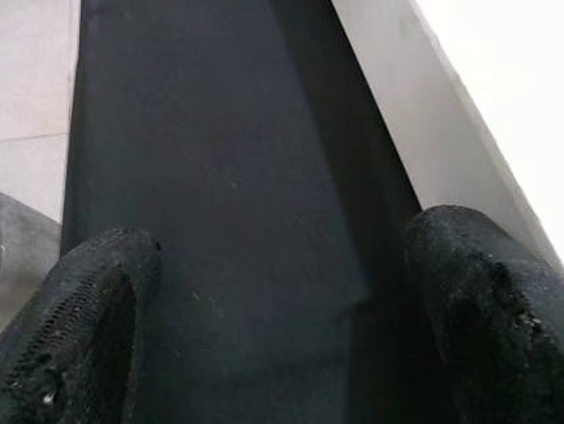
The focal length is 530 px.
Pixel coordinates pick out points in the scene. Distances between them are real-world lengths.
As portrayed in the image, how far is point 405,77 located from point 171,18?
74mm

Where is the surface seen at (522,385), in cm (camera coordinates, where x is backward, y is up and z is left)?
(-6.7, -2.1, -2.9)

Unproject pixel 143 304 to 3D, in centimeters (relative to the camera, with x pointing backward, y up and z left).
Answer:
(-9.0, -1.6, 2.4)

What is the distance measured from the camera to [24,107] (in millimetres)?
814

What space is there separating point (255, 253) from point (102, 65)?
0.071 metres

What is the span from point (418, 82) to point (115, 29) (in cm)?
8.9

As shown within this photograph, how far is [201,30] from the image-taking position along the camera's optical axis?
150 mm

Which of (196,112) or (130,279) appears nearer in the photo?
(130,279)

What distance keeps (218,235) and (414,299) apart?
4.4 cm

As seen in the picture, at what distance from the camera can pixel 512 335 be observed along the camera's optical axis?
68 millimetres

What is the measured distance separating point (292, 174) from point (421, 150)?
0.098 feet

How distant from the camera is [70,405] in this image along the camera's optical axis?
62 mm

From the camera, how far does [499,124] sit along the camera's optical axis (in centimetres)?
9.8

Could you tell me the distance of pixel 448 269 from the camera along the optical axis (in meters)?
0.083

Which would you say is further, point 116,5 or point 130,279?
point 116,5

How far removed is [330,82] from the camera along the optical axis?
139mm

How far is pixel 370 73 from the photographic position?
0.133m

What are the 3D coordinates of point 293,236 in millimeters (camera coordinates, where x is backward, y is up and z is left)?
(-119, -5, -2)

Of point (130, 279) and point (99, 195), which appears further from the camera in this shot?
point (99, 195)

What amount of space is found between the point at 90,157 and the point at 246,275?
0.162ft

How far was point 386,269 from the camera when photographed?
11.5cm
